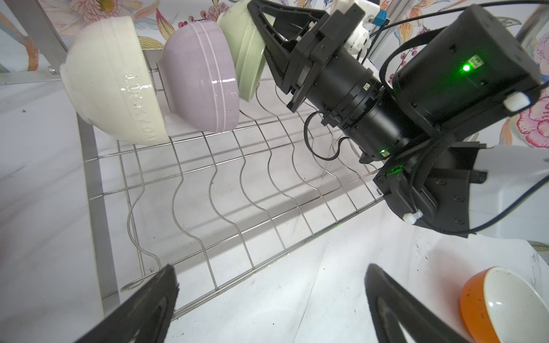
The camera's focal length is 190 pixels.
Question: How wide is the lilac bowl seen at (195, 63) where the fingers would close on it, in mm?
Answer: roughly 73 millimetres

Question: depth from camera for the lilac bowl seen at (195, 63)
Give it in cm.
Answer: roughly 17.9 centimetres

